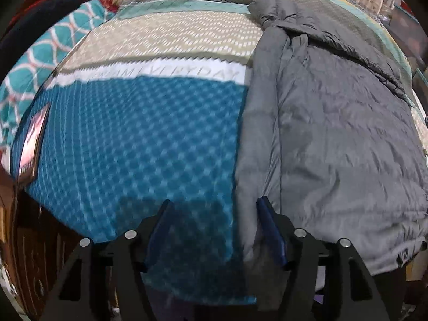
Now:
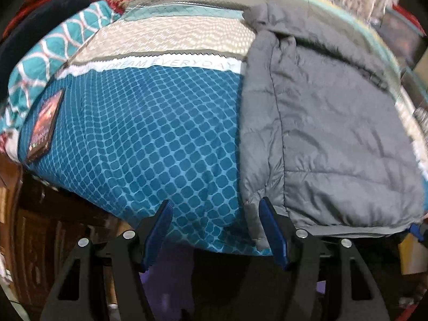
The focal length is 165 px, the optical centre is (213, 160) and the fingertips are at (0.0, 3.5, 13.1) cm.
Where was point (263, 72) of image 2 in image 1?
[271, 78]
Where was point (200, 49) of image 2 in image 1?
[196, 52]
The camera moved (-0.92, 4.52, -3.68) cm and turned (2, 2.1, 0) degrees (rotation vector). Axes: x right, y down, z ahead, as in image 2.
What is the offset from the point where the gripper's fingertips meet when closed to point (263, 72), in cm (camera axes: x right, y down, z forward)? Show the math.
Same point in image 1: (271, 78)
Lens distortion: too large to triangulate
Depth ≈ 19.0 cm
Right of the camera ≈ 6.7 cm
Down from the camera ≈ -11.6 cm
From the fingertips = (right, down, depth) − fingertips = (6.7, -11.6, 19.0) − (0.0, 3.5, 13.1) = (6.7, -15.1, 5.9) cm
Between the fingers? no
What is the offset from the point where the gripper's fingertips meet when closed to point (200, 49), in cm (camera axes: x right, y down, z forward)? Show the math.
Same point in image 1: (196, 52)
Lens distortion: too large to triangulate
Depth ≈ 25.1 cm
Right of the camera ≈ -2.4 cm
Down from the camera ≈ -20.0 cm
From the fingertips = (right, down, depth) − fingertips = (-2.4, -20.0, 25.1) − (0.0, 3.5, 13.1) = (-2.4, -23.5, 12.0) cm
Between the fingers? no
